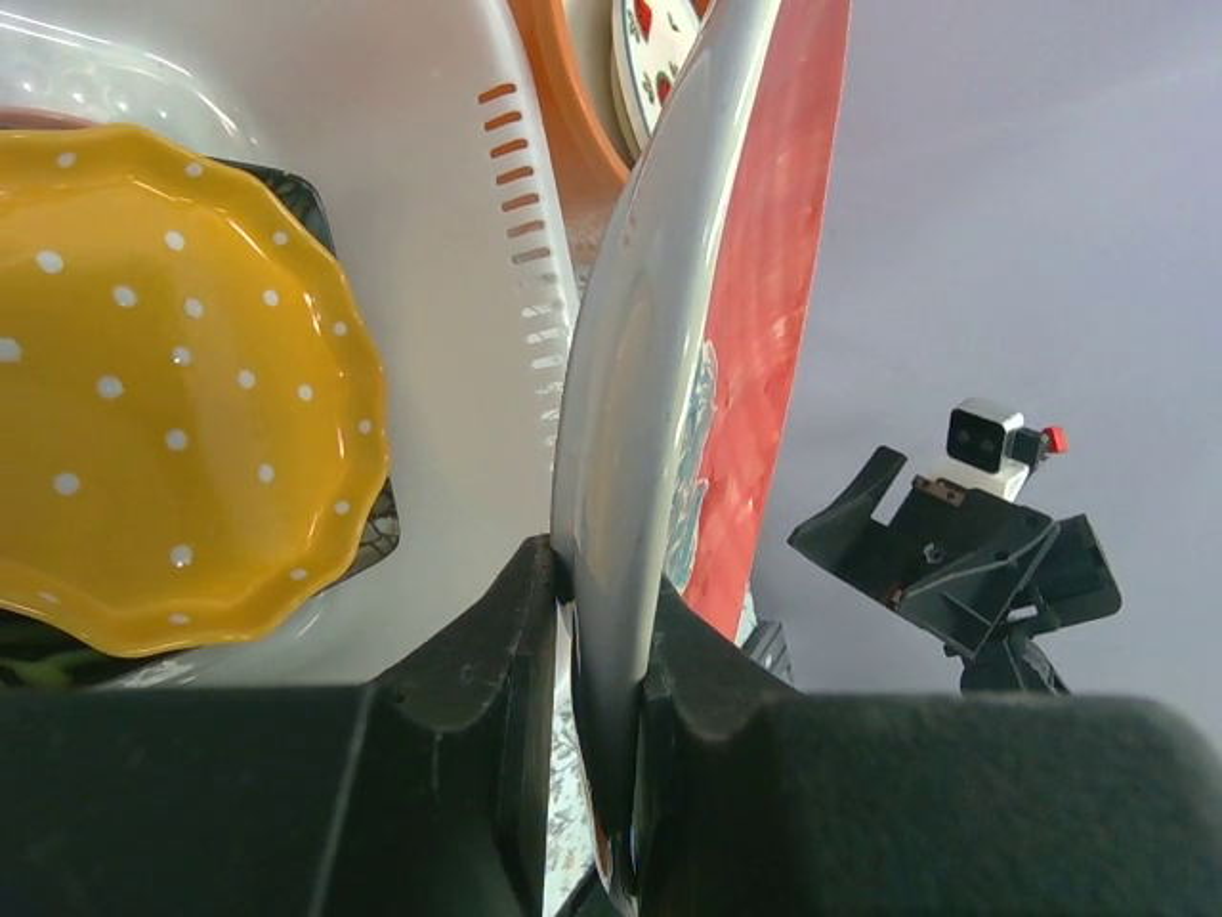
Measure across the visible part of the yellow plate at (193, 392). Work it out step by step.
Actual size ≈ 19.1 cm
Opposite edges: (193, 155), (193, 644)
Size in the image = 644 - 155 = 489 px
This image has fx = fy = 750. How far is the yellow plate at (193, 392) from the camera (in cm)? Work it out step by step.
Distance = focal length * actual size / size in the image = 750 * 19.1 / 489 = 29.3 cm
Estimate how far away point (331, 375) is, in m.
0.353
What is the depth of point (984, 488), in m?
0.508
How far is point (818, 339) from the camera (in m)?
0.801
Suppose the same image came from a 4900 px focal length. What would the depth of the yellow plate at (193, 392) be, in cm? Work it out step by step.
Distance = focal length * actual size / size in the image = 4900 * 19.1 / 489 = 191.4 cm
